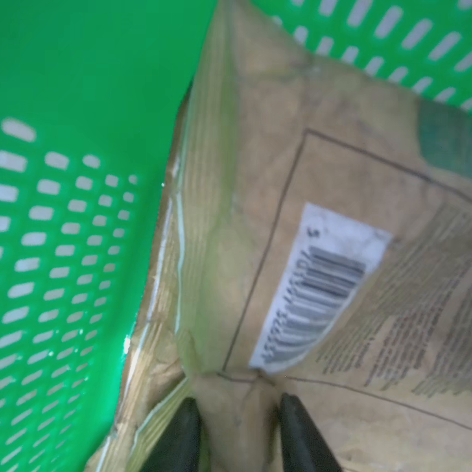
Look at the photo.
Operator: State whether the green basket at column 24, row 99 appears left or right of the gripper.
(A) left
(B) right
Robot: A
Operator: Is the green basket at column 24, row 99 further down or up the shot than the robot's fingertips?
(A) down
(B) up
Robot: B
